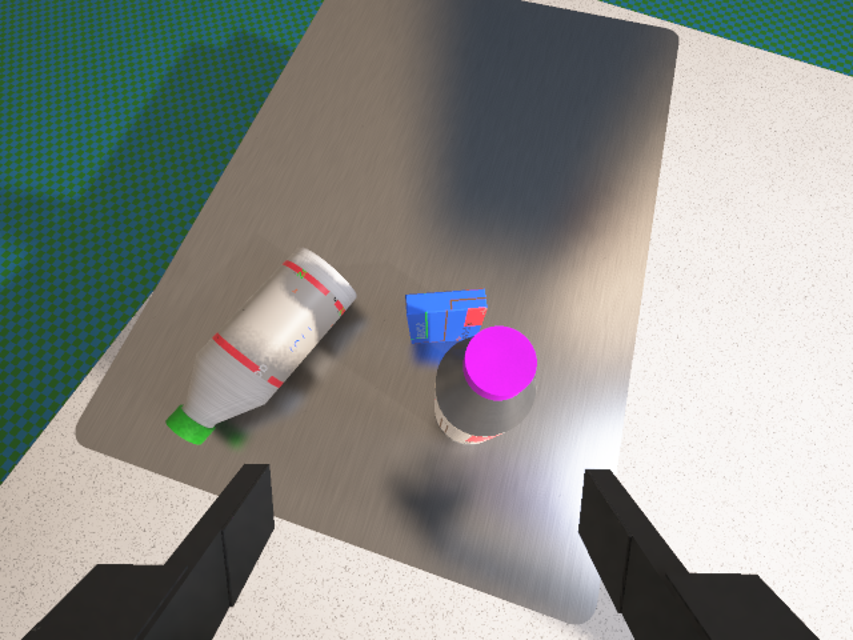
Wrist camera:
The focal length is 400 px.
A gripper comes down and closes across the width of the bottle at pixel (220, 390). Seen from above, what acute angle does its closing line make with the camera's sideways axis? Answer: 39 deg.
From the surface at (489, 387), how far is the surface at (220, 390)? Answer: 0.20 meters.
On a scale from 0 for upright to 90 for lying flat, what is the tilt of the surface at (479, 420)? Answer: 23 deg.
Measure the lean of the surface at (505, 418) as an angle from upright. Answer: 23 deg.
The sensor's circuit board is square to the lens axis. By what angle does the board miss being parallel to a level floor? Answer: 20 deg.
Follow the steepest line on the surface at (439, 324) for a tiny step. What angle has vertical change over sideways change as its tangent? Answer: 90 deg.
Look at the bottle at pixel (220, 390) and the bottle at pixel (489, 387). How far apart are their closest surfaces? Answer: 0.10 meters.
